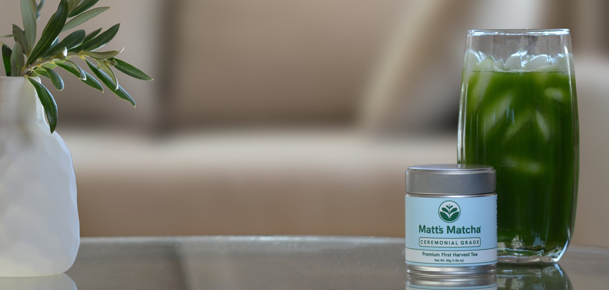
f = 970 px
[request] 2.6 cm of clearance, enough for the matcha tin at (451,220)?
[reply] No
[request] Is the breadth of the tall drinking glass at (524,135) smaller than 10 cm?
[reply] Yes
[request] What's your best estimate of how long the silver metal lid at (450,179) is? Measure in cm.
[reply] About 5.6 cm, I think.
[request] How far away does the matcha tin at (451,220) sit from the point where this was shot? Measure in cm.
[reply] Somewhere near 60.3 cm.
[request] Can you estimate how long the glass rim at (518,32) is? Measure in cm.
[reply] I'd put the glass rim at (518,32) at 7.1 cm.
